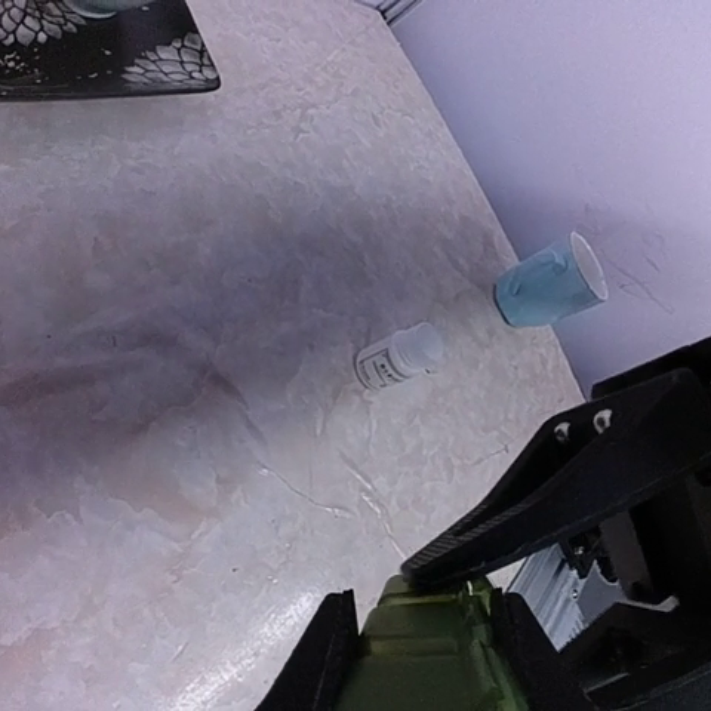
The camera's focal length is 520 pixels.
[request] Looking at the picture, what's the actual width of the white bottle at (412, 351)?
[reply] 3.2 cm.
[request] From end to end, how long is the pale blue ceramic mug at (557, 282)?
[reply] 12.4 cm.
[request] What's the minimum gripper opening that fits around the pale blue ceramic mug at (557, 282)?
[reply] 7.3 cm.
